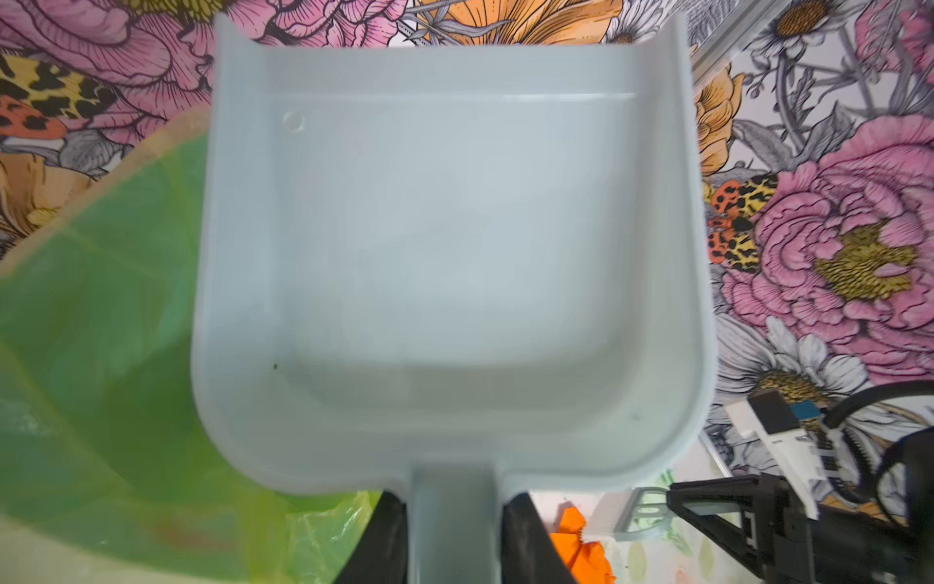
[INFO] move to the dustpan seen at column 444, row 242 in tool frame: Left by 2 mm, up by 54 mm, forward by 30 mm.
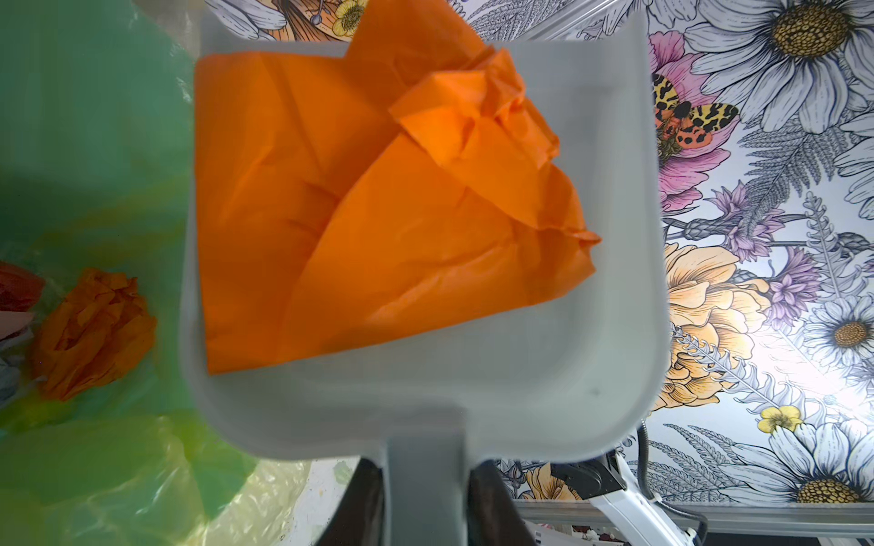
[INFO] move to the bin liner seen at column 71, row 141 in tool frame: Left by 215 mm, up by 66 mm, forward by 140 mm.
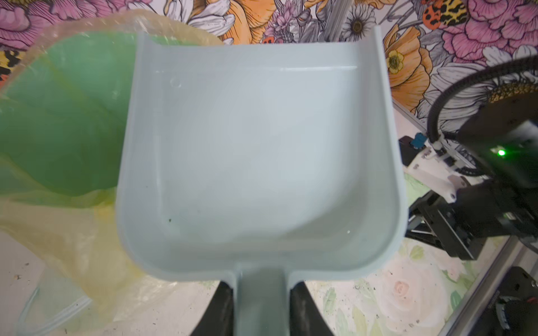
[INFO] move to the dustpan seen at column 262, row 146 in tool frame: Right by 1 mm, up by 47 mm, forward by 39 mm.
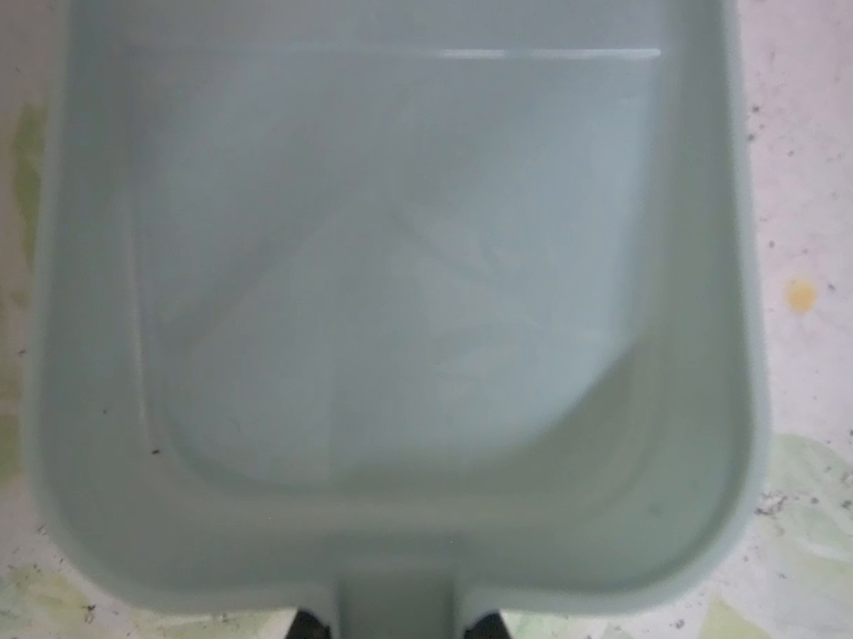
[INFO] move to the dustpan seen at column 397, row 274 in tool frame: Right by 1 mm, up by 45 mm, forward by 43 mm.
